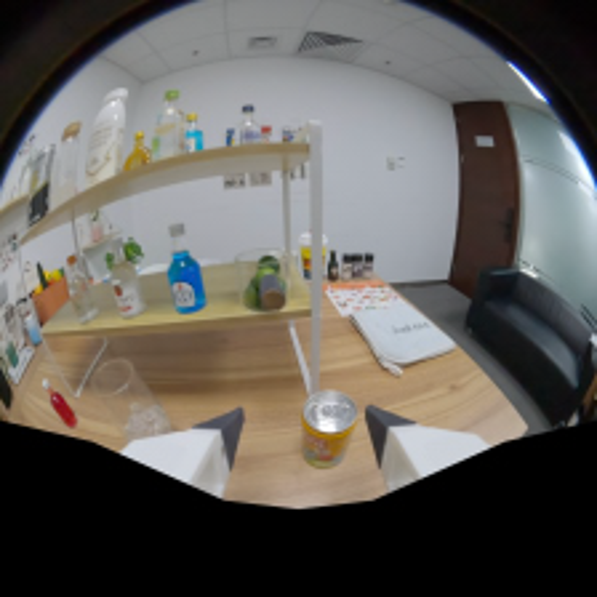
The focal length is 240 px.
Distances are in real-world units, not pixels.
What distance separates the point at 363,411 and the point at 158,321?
0.973 ft

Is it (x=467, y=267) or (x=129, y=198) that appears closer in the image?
(x=129, y=198)

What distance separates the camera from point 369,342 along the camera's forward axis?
1.420 feet

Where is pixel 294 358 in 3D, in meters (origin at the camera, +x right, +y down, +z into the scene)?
(-0.008, 0.106, 0.415)

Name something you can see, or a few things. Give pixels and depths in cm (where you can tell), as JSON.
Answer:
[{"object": "black sofa", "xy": [534, 331]}, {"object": "table", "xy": [441, 387], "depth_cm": 32.0}, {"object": "white post", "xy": [315, 254], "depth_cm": 22.3}, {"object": "can", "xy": [329, 427], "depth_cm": 18.7}, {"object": "clear cup", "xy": [123, 393]}, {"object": "blue bottle", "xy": [187, 281], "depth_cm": 22.9}]

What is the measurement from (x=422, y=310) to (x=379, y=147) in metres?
1.640

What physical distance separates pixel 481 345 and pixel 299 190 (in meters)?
2.049

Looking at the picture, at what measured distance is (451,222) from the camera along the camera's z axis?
2.266 meters

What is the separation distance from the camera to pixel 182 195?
1.677 meters

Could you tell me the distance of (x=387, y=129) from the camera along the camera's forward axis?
66.81 inches

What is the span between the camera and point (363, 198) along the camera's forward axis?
6.529ft

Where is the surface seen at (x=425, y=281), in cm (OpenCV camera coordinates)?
(153.8, -23.2, 253.7)

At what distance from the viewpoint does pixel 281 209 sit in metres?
1.907

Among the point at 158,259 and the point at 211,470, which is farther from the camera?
the point at 158,259

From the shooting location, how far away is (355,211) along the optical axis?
2.037 metres

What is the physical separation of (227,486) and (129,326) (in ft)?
0.728

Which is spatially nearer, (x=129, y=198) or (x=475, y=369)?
(x=475, y=369)

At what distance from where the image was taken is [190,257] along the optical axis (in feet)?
0.765
